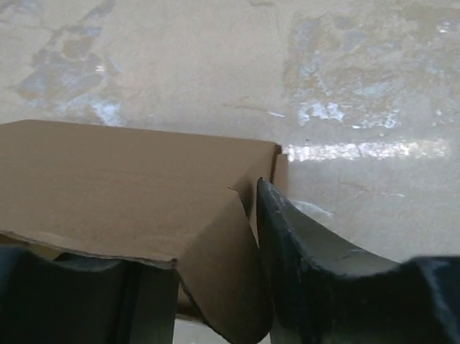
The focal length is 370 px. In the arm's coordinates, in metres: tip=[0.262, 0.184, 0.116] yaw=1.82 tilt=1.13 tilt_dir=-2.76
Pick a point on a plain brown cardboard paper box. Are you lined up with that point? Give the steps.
Plain brown cardboard paper box: at (163, 199)
Where the gripper would land if lowered vertically: (220, 188)
Gap right in the image ≈ -0.008 m
Gap up in the image ≈ -0.007 m
Image right, in the arm's axes = (cos(yaw), sin(yaw)) = (cos(1.82), sin(1.82)) = (-0.247, 0.969)
Image up, in the arm's axes = (-sin(yaw), cos(yaw)) = (-0.969, -0.247)
Move = gap right × image right + gap up × image up = -0.008 × (-0.247, 0.969) + (-0.007) × (-0.969, -0.247) = (0.009, -0.006) m
Goal = tip + move = (0.262, 0.184) + (0.009, -0.006) = (0.271, 0.178) m
Distance to move = √(0.009² + (-0.006)²) = 0.011 m
Lined up (within 0.02 m)? 0.011 < 0.02, so yes
